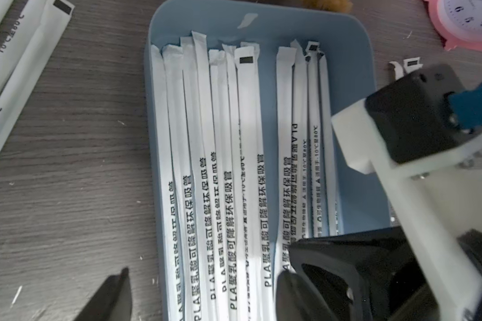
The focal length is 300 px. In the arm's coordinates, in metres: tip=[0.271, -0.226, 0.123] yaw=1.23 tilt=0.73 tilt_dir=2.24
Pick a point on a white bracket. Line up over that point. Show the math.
White bracket: pixel (413, 198)
Going straight down, the gripper lands at: (123, 229)
Error right in the picture ≈ 0.091 m
Error up in the picture ≈ 0.026 m
Picture right, in the arm's axes = (cos(yaw), sin(yaw)) = (cos(1.23), sin(1.23)) = (0.334, 0.942)
Picture up, in the arm's axes = (-sin(yaw), cos(yaw)) = (-0.942, 0.334)
Move = error right × picture right + error up × picture up = 0.091 × (0.334, 0.942) + 0.026 × (-0.942, 0.334) = (0.006, 0.094) m
New position = tip + move = (0.271, -0.226) + (0.006, 0.094) = (0.277, -0.132) m
Length of the move = √(0.006² + 0.094²) = 0.094 m
Already lined up (within 0.02 m)? 0.094 ≥ 0.02, so no
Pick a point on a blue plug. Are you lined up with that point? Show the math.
Blue plug: pixel (478, 100)
Going straight down, the gripper lands at: (123, 229)
Error right in the picture ≈ 0.099 m
Error up in the picture ≈ 0.061 m
Picture right, in the arm's axes = (cos(yaw), sin(yaw)) = (cos(1.23), sin(1.23)) = (0.334, 0.942)
Picture up, in the arm's axes = (-sin(yaw), cos(yaw)) = (-0.942, 0.334)
Move = error right × picture right + error up × picture up = 0.099 × (0.334, 0.942) + 0.061 × (-0.942, 0.334) = (-0.024, 0.114) m
New position = tip + move = (0.271, -0.226) + (-0.024, 0.114) = (0.247, -0.112) m
Length of the move = √((-0.024)² + 0.114²) = 0.116 m
Lined up (within 0.02 m)? 0.116 ≥ 0.02, so no
